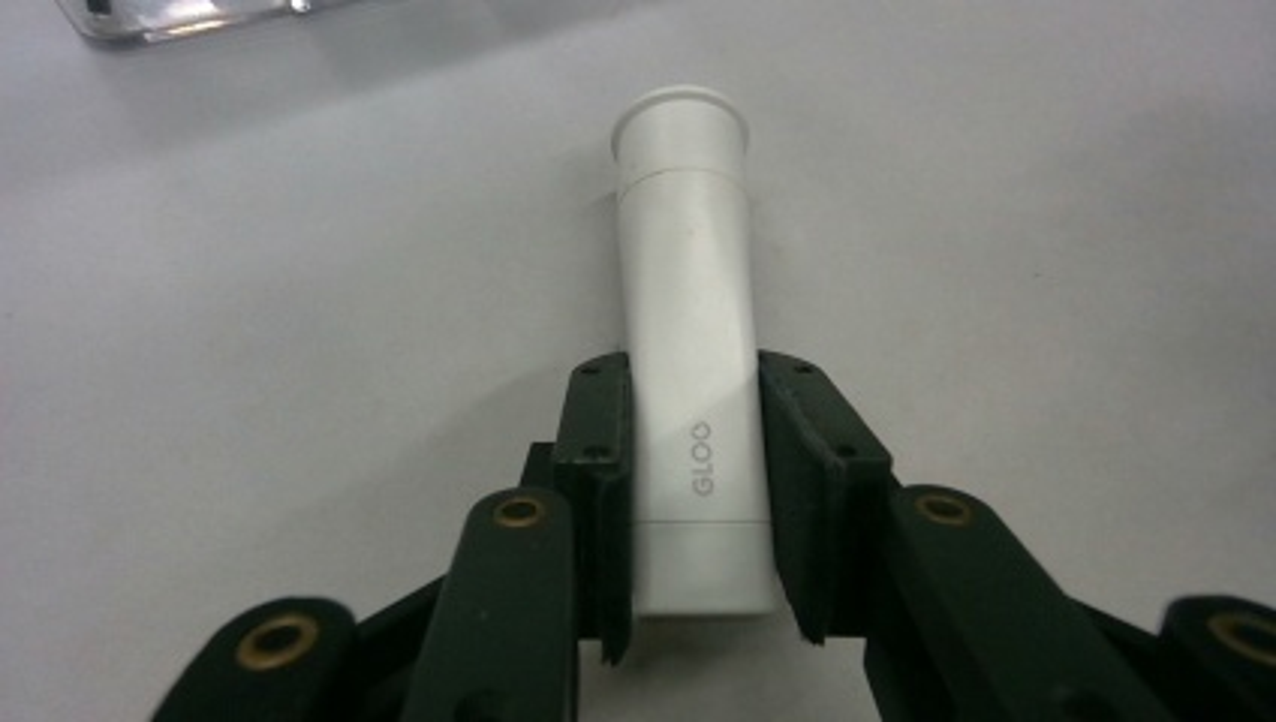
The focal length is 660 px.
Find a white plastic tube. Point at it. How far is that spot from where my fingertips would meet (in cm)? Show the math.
Where the fingertips would meet: pixel (693, 405), depth ≈ 11.4 cm
White plastic tube: pixel (678, 139), depth ≈ 9.7 cm
Ahead = object depth - fingertip depth = 9.7 - 11.4 = -1.7 cm
Right of the fingertips ≈ -0.3 cm
Down from the fingertips ≈ -4.0 cm
Straight-line distance = sqrt(ahead^2 + right^2 + down^2) = sqrt((-1.7)^2 + (-0.3)^2 + (-4.0)^2) = 4.4 cm
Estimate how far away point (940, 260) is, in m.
0.142
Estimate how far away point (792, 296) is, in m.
0.132
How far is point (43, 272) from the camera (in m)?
0.113
